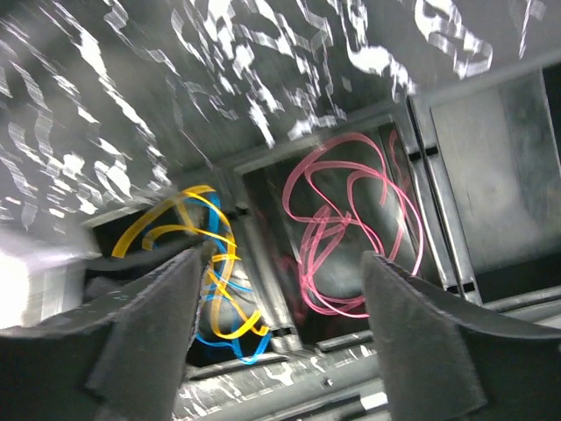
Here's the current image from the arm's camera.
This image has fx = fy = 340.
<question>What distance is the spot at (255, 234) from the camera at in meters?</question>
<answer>around 0.308 m</answer>
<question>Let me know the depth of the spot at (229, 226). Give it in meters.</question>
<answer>around 0.310 m</answer>
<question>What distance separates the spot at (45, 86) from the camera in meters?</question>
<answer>around 0.307 m</answer>
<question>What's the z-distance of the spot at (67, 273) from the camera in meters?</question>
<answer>around 0.169 m</answer>
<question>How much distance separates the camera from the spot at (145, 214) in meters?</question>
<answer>around 0.320 m</answer>
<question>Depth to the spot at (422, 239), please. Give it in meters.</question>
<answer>around 0.289 m</answer>
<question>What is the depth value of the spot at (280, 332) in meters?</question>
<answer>around 0.328 m</answer>
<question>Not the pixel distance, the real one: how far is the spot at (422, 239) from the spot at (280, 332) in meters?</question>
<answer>around 0.157 m</answer>
